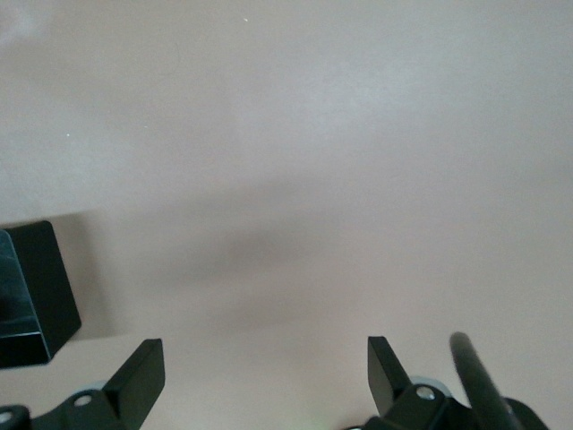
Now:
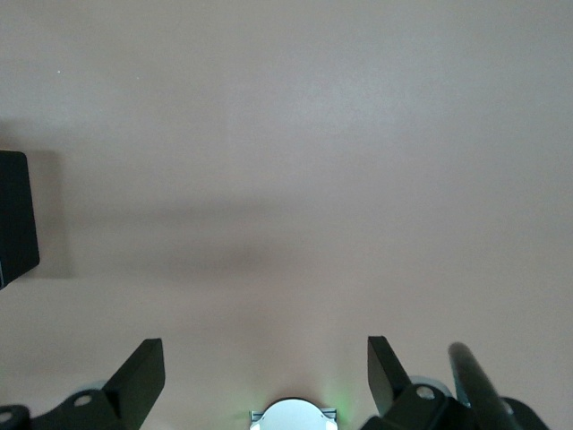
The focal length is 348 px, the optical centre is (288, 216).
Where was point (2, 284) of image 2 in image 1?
[48, 355]
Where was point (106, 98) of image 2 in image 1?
[117, 152]
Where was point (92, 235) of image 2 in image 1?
[127, 289]
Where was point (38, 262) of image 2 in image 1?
[80, 325]
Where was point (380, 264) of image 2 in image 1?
[427, 278]
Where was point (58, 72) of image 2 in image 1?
[68, 134]
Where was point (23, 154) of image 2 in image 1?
[48, 222]
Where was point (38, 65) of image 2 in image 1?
[47, 132]
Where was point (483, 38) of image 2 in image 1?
[509, 17]
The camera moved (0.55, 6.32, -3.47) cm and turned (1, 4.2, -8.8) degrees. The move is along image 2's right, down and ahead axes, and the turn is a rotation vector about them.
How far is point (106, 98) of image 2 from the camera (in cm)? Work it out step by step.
In image 1: (117, 152)
Lens distortion: small
Corrected for the turn = (117, 152) rotated by (-1, -4.2, 8.8) degrees = (97, 128)
Parallax in y = 128 − 98 = 30 px
Pixels from centre = 128 − 216 = -88 px
Depth = (focal length × move down − pixels from centre × move ahead) / parallax = (348 × 6.32 − (-88) × (-3.47)) / 30 = (2199.36 − 305.36) / 30 = 1894 / 30 = 63.1 cm
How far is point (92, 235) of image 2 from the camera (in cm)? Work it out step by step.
In image 1: (127, 289)
Lens distortion: small
Corrected for the turn = (127, 289) rotated by (-1, -4.2, 8.8) degrees = (84, 270)
Parallax in y = 270 − 235 = 35 px
Pixels from centre = 270 − 216 = 54 px
Depth = (focal length × move down − pixels from centre × move ahead) / parallax = (348 × 6.32 − 54 × (-3.47)) / 35 = (2199.36 − (-187.38)) / 35 = 2386.74 / 35 = 68.2 cm
